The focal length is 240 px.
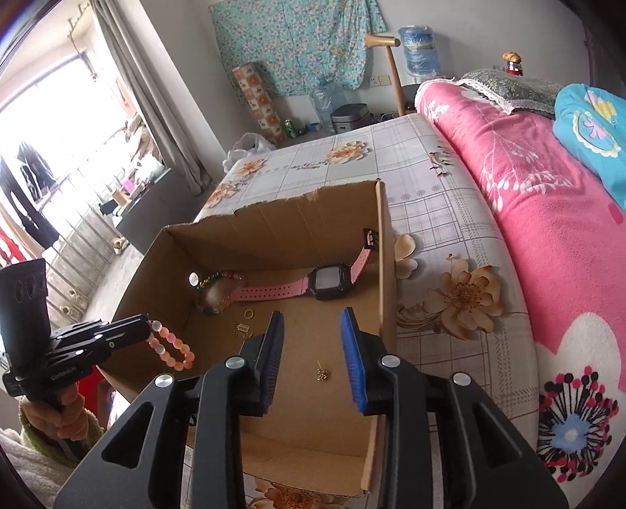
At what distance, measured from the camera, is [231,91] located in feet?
5.371

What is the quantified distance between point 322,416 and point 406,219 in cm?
25.9

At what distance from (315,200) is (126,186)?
179.5 centimetres

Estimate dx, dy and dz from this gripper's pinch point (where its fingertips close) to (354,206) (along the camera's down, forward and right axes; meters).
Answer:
(-0.085, 0.085, 0.039)

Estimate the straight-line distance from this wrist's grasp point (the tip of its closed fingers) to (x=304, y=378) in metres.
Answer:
0.124

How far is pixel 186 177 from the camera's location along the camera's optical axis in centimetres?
166.1

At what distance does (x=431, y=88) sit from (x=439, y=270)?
25.24 inches

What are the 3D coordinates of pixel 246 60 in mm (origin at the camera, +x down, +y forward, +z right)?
(-1665, 1454, -531)

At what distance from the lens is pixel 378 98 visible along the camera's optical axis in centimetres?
158.6

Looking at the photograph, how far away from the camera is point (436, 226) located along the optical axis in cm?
27.0

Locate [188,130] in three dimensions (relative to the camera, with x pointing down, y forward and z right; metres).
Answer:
(-1.004, 1.504, -0.947)

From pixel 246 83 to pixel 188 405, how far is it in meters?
2.068

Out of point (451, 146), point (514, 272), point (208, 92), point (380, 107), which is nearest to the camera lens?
point (514, 272)

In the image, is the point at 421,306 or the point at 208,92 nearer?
the point at 421,306

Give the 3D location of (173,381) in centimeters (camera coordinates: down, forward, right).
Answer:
(4.2, 6.4, -4.6)

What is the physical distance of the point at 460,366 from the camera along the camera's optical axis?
164mm

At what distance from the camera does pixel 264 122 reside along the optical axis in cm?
176.1

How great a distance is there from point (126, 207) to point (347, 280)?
1.634 meters

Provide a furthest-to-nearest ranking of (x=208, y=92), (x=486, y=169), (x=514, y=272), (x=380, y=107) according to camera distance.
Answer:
(x=380, y=107) → (x=208, y=92) → (x=486, y=169) → (x=514, y=272)

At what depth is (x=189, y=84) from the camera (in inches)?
48.11

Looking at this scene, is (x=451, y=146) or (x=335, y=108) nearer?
(x=451, y=146)

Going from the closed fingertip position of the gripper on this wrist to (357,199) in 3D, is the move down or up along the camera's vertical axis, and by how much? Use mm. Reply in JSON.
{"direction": "up", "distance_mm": 90}

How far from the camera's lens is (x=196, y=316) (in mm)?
326

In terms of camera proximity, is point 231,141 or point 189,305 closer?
point 189,305

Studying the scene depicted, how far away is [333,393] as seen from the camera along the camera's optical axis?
201 mm

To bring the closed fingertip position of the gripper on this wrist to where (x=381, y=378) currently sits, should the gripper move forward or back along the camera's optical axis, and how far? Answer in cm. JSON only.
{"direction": "back", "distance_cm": 5.6}

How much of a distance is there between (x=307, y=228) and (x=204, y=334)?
0.671 ft
